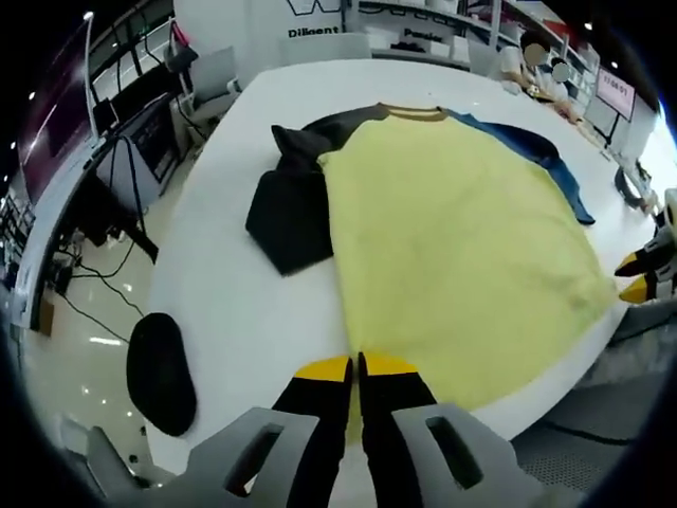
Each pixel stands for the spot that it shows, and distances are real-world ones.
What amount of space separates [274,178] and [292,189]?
0.02 m

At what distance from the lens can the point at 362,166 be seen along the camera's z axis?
225mm

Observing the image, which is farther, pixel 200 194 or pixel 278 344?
pixel 200 194

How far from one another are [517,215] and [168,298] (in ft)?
1.23

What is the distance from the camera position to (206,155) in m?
0.29

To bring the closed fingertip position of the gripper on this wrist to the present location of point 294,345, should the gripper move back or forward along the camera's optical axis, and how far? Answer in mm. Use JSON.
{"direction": "forward", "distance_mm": 20}

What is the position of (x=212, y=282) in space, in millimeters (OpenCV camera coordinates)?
(-115, 25, 172)

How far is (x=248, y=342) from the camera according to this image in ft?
0.48

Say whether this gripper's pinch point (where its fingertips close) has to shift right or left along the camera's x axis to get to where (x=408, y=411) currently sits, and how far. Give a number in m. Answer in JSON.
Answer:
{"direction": "right", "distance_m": 0.023}

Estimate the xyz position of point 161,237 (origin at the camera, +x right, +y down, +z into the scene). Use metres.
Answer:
(-1.278, -0.113, 1.186)

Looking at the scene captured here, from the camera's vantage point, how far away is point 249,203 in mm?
219

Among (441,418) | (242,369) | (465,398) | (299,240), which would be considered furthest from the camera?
(299,240)

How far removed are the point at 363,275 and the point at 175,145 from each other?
7.606 ft

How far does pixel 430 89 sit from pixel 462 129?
0.888 ft

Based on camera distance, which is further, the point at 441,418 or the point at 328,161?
the point at 328,161

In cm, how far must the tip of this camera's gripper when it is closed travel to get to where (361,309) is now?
3.2

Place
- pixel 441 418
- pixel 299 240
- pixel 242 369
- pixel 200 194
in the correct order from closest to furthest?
1. pixel 441 418
2. pixel 242 369
3. pixel 299 240
4. pixel 200 194

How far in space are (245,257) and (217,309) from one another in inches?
2.05

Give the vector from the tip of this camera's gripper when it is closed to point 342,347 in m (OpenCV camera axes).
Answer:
(0.002, 0.013, 0.019)

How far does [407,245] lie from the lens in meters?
0.17

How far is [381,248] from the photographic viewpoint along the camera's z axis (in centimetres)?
17.3

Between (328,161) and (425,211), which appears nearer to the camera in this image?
(425,211)

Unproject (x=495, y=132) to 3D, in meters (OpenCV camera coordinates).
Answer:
(0.282, -0.225, 0.300)

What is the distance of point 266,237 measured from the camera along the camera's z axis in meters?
0.18

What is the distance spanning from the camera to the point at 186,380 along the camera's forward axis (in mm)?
120

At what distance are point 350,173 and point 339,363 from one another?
6.96 inches

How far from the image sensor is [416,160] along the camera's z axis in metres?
0.23
